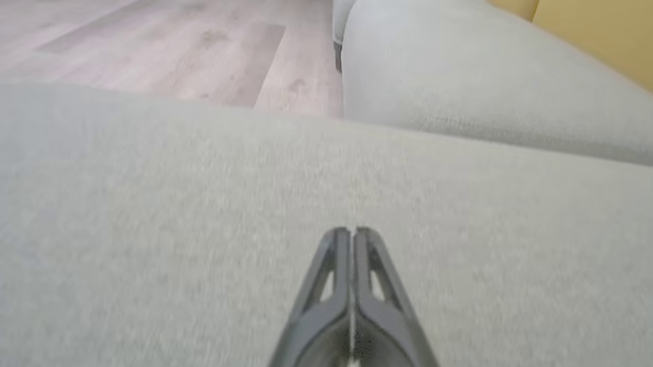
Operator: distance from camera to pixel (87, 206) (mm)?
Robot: Approximately 254mm.
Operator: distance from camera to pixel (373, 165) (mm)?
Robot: Approximately 339mm.
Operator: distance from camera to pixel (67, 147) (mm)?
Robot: Approximately 312mm.
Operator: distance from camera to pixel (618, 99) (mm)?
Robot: Approximately 706mm.
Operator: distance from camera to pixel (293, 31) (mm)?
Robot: Approximately 2210mm.
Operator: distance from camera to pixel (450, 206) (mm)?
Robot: Approximately 300mm.
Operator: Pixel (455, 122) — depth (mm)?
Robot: Approximately 600mm.
